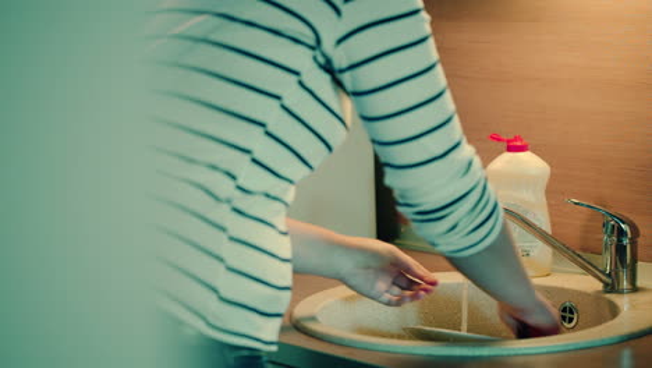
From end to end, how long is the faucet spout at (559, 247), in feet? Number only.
0.6
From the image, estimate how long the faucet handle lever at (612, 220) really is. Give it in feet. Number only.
0.4
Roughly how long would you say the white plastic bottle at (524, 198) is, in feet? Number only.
0.7
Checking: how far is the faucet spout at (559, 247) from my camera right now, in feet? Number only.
6.7
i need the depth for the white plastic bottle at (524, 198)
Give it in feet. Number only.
7.1
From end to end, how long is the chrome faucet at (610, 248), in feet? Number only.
0.7
